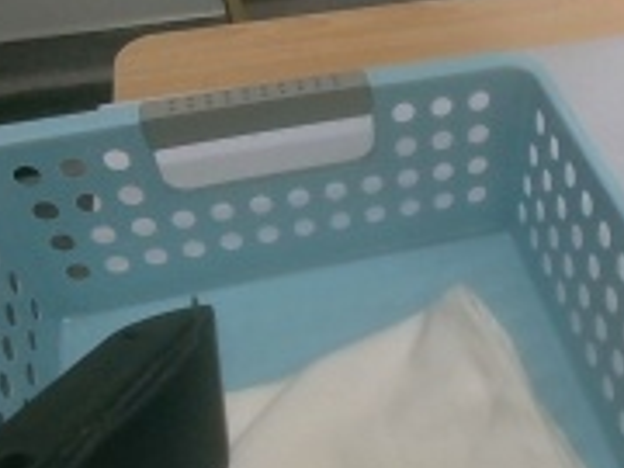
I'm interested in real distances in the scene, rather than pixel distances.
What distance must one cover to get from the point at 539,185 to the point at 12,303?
0.194 m

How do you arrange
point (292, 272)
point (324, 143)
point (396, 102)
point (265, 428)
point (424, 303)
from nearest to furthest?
point (265, 428), point (396, 102), point (424, 303), point (292, 272), point (324, 143)

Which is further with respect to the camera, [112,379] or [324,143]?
[324,143]

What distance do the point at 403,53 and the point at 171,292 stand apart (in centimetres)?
22.6

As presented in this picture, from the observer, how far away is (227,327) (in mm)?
312

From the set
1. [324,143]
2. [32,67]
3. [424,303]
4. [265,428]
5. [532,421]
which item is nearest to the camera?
[532,421]

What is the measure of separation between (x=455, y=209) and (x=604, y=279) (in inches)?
3.61

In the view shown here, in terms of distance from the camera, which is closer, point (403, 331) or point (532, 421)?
point (532, 421)

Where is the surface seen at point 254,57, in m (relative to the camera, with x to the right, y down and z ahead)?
(-0.031, -0.105, 0.478)

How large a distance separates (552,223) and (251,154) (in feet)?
0.539

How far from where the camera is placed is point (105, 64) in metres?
1.470

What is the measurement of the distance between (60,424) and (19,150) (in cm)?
22.4

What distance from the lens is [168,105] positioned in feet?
0.913

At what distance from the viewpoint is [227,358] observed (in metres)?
0.302

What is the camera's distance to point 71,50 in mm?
1468

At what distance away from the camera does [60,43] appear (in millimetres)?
1469

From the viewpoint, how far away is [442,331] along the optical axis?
0.842 ft

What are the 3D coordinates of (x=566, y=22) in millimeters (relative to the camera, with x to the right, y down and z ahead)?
(164, -137, 475)

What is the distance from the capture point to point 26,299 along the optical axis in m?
0.295

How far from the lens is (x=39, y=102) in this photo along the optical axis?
144.2 centimetres

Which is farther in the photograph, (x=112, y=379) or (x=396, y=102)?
(x=396, y=102)

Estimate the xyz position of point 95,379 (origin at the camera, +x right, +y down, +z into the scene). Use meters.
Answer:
(-0.020, 0.014, 0.076)

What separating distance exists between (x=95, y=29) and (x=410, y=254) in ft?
4.141
